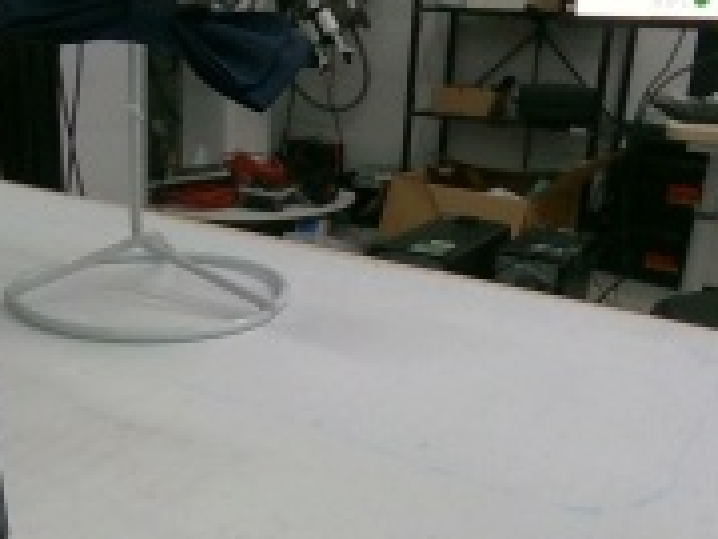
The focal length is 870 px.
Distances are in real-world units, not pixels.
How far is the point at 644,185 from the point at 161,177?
1607 millimetres

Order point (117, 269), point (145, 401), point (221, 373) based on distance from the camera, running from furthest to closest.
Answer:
point (117, 269), point (221, 373), point (145, 401)

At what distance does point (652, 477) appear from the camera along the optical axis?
281 mm

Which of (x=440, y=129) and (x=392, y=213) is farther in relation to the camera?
(x=440, y=129)

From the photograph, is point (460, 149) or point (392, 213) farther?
point (460, 149)

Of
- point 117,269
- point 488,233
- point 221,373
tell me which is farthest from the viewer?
point 488,233

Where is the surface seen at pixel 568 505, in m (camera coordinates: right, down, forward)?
(0.063, 0.071, 0.261)

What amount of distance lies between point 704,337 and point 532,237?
1.552 metres

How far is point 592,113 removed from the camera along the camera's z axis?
2.923m

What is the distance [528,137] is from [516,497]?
3156mm

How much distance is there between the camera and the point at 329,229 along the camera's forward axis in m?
3.226

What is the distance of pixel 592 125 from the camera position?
291.4cm

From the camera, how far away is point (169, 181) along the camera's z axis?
3.029m

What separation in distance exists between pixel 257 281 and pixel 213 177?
2676 mm

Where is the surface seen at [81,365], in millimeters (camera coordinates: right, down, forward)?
(-111, 38, 339)

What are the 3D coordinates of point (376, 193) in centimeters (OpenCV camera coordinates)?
(6.4, -28.4, 335.0)

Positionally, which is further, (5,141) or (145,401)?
(5,141)

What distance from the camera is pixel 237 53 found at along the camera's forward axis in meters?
0.330

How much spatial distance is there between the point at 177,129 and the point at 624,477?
10.011 ft

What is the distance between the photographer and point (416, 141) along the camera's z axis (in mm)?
3545

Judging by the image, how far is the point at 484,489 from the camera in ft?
0.872

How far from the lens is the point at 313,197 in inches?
128.45

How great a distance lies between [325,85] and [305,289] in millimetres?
3254
